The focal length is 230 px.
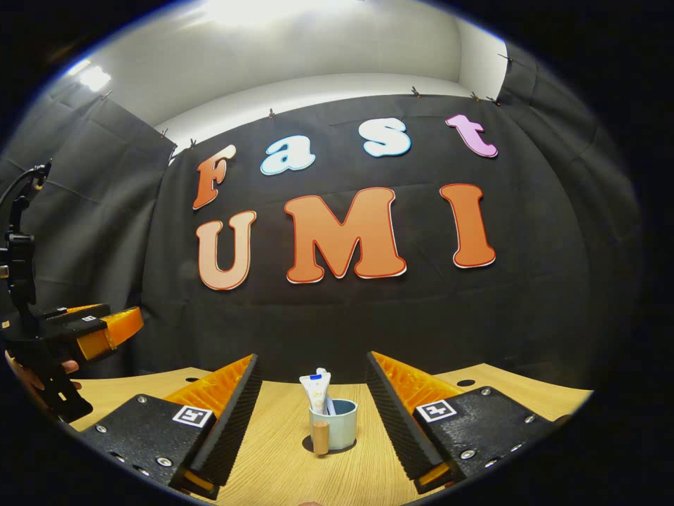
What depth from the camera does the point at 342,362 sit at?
603 mm

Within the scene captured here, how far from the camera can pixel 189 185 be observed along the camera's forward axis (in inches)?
36.78

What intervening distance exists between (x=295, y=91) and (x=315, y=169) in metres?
0.88

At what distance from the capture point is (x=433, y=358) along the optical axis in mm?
551

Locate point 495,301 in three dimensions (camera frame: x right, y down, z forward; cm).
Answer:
(48.1, 15.6, 53.5)

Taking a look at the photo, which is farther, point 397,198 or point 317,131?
point 317,131

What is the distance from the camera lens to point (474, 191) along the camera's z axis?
0.62 metres

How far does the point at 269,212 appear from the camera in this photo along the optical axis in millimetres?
756

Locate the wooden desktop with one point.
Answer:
[291, 464]

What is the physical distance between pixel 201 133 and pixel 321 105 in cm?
85.0

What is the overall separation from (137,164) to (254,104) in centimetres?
84.5

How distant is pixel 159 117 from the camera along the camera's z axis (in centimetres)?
130.4

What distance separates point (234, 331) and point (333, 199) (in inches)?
24.30

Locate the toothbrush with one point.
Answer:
(329, 405)

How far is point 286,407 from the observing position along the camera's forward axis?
1.297 feet

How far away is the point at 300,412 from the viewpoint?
370mm

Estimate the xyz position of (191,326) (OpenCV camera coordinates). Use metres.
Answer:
(-0.586, 0.341, 0.730)

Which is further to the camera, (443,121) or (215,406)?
(443,121)

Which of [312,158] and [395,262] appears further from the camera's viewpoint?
[312,158]
